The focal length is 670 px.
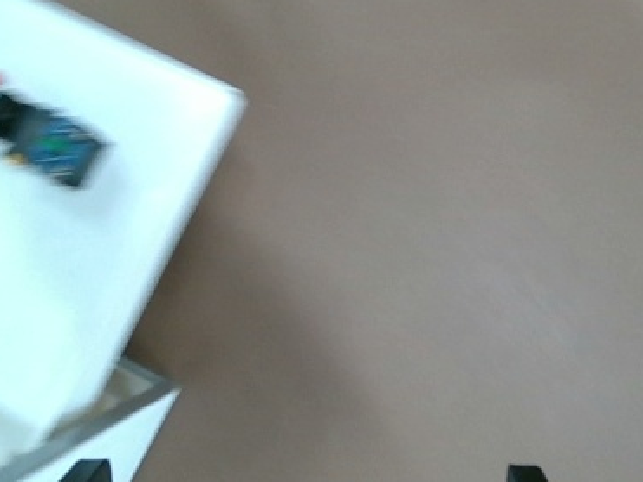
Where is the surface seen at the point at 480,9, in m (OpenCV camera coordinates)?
(0.128, -0.185, 0.528)

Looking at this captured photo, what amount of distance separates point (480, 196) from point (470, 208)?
1.3 cm

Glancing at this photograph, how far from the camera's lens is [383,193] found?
0.53m

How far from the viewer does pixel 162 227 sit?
0.39 meters

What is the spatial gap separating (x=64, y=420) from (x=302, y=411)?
192 mm

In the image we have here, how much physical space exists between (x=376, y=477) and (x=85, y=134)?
0.33 meters

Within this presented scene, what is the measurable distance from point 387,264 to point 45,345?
25.1 cm

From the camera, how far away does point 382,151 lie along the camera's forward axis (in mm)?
531

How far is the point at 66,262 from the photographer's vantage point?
1.311ft

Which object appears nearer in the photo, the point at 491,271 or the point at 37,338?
the point at 37,338

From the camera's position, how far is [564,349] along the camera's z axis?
50.9cm

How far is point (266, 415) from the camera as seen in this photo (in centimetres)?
53.0

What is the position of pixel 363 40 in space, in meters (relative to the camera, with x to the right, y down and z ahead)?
(0.034, -0.161, 0.537)

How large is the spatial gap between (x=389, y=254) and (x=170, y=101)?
211mm

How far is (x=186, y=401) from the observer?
53.7cm

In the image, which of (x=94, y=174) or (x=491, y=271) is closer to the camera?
(x=94, y=174)

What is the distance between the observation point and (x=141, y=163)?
1.310ft

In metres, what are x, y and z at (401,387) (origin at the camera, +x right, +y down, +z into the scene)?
(0.062, 0.114, 0.521)

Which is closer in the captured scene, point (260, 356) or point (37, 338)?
point (37, 338)

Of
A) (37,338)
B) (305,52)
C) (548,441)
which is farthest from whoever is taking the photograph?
(305,52)

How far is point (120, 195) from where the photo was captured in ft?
1.31

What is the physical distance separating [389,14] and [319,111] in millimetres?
96

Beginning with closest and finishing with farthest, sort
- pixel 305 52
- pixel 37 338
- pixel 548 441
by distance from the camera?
pixel 37 338, pixel 548 441, pixel 305 52
